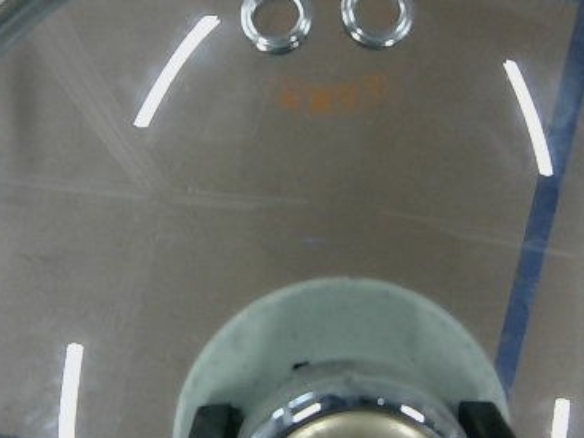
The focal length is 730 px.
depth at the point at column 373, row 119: 28 centimetres
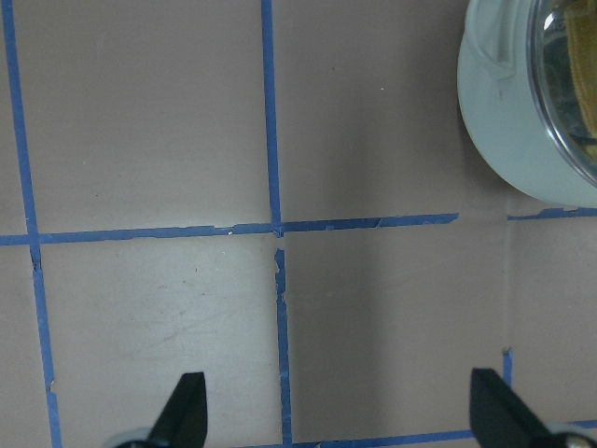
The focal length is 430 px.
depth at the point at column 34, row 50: 40 centimetres
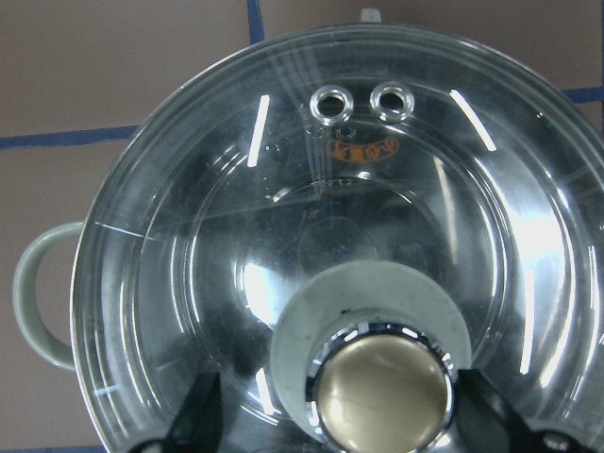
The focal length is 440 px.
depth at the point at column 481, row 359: 22 centimetres
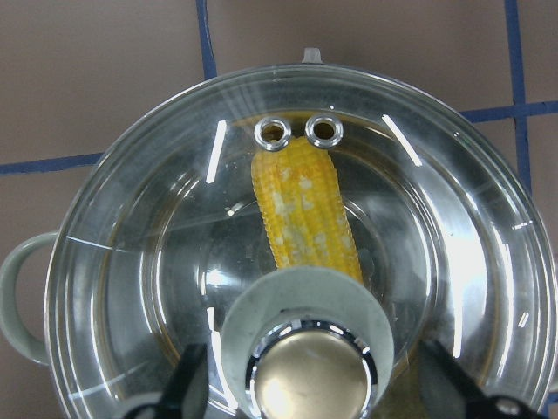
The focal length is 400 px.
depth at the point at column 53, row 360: 19 centimetres
